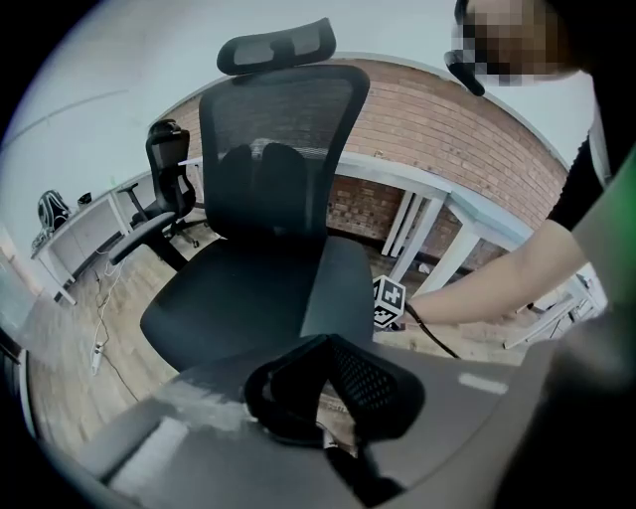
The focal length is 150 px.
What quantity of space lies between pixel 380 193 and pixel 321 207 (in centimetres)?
87.8

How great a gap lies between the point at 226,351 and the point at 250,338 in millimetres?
62

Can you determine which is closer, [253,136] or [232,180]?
[253,136]

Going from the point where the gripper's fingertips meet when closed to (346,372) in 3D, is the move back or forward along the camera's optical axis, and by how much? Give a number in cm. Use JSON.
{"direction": "back", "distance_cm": 2.7}

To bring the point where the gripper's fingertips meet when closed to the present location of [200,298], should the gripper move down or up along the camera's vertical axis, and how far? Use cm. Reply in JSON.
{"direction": "down", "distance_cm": 5.1}

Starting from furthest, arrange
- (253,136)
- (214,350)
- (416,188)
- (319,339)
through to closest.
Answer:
(416,188)
(253,136)
(214,350)
(319,339)

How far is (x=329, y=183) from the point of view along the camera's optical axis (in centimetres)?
34.5

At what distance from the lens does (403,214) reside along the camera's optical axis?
3.365 feet

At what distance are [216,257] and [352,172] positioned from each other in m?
0.586

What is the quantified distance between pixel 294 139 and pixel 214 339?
0.504 m

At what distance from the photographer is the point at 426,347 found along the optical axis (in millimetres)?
727

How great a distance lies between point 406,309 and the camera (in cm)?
29.4

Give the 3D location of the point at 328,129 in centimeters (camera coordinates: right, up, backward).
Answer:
(1.1, 29.9, -27.7)

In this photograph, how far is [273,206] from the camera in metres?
0.394

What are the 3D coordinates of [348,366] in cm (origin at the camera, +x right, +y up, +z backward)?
(1.5, -6.6, -8.2)

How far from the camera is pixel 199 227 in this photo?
1391mm

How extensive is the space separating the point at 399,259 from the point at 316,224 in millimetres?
544

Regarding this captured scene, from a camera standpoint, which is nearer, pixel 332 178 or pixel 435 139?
pixel 332 178

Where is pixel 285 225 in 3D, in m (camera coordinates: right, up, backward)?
(-0.110, 0.104, -0.420)

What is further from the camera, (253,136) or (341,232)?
(341,232)

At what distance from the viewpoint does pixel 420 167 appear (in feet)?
2.695

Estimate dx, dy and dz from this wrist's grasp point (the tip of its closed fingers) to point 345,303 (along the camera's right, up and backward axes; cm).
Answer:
(2.0, -0.2, -7.9)

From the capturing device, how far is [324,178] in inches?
13.36

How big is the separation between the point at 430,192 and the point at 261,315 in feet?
2.247

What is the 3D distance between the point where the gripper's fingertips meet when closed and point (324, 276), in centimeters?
11.0

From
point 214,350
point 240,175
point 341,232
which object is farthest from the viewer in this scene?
point 341,232

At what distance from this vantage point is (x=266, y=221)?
0.428 meters
